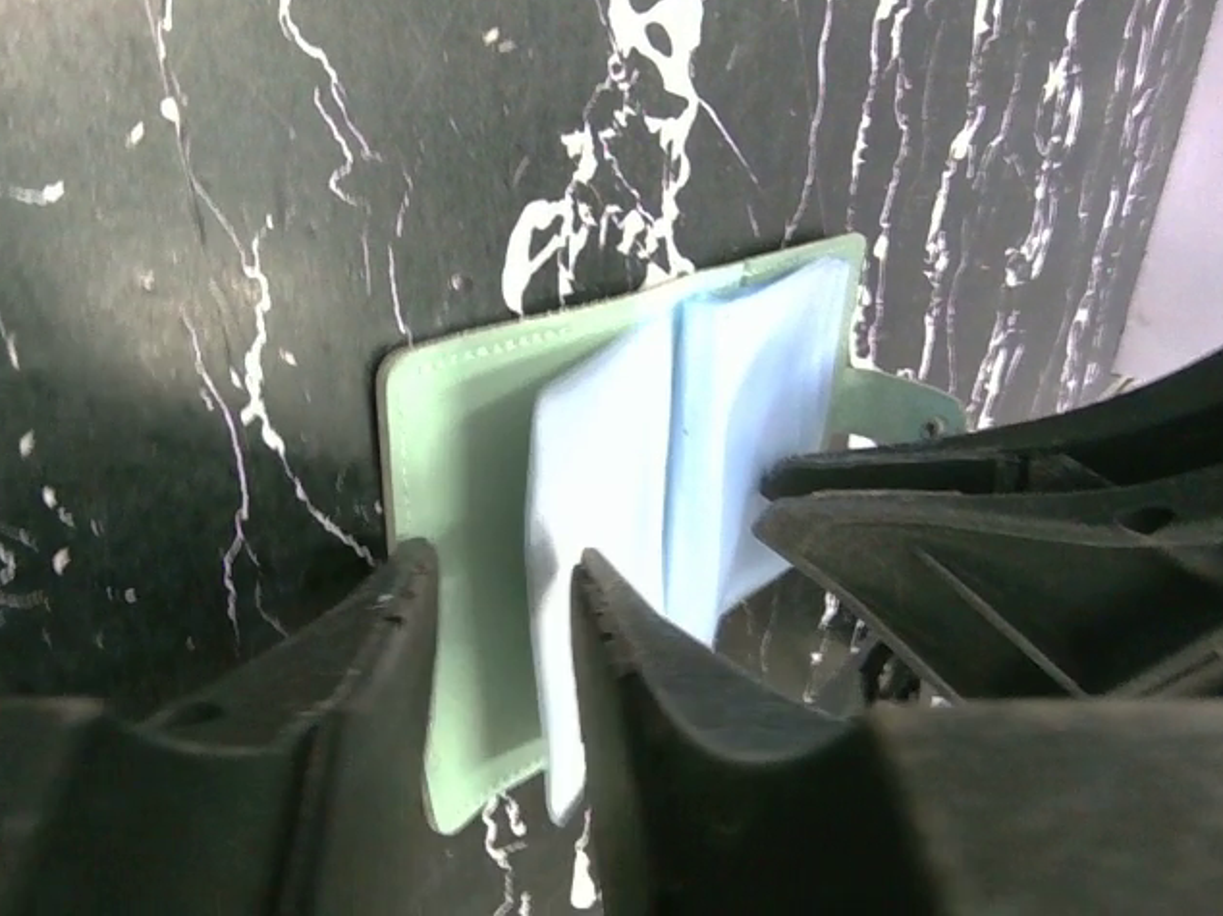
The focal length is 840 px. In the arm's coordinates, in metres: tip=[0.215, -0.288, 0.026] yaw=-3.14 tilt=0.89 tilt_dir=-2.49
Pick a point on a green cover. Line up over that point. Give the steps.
Green cover: at (462, 434)
Where the gripper would land: (460, 541)
Offset right in the picture ≈ 0.002 m
Offset up in the picture ≈ 0.021 m
Picture right, in the arm's axes = (cos(yaw), sin(yaw)) = (cos(-3.14), sin(-3.14)) = (-1.000, -0.002)
Picture up, in the arm's axes = (-sin(yaw), cos(yaw)) = (0.002, -1.000)
Move = offset right × picture right + offset up × picture up = 0.002 × (-1.000, -0.002) + 0.021 × (0.002, -1.000) = (-0.002, -0.021) m
Goal = tip + move = (0.215, -0.288) + (-0.002, -0.021) = (0.213, -0.309) m
Distance to move = √((-0.002)² + (-0.021)²) = 0.021 m
Lined up to begin with (within 0.02 m)? 0.021 ≥ 0.02, so no
